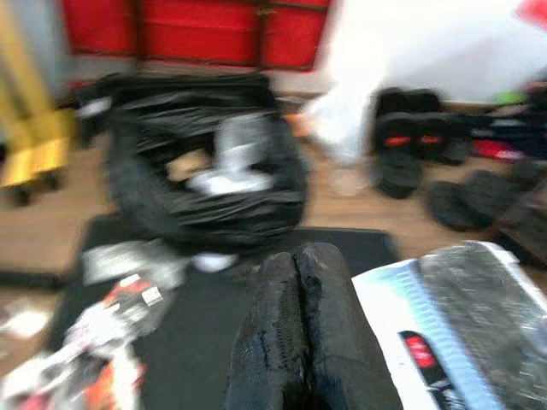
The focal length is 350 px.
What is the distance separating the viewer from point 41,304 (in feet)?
2.700

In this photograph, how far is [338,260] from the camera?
8.0cm

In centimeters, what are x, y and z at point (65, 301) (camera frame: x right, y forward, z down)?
(-51.0, 83.3, 23.2)

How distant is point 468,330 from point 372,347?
379 mm

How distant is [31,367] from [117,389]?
0.187 m

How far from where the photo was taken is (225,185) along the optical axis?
888 millimetres

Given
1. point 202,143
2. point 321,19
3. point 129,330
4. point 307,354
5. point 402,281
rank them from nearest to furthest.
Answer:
point 307,354
point 402,281
point 129,330
point 202,143
point 321,19

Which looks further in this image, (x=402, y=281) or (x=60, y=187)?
(x=60, y=187)

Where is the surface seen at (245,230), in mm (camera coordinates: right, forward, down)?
(-80, 899, 66)

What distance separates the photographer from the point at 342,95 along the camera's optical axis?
3.964 ft

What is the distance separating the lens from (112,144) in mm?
821

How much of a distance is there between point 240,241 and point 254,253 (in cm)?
10.8

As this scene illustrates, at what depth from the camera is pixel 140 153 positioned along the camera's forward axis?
866mm

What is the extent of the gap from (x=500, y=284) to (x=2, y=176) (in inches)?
49.25

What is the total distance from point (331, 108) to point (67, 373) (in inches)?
42.13

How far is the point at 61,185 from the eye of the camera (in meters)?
1.026

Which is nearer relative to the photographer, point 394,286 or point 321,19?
point 394,286

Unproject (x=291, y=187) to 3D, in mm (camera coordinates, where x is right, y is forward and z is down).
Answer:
(38, 909, -45)

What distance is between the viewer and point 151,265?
2.943ft

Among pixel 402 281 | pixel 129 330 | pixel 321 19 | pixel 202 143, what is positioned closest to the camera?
pixel 402 281

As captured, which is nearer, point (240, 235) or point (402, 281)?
point (402, 281)

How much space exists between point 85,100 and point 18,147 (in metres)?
0.275

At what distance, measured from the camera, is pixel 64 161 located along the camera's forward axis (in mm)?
1054
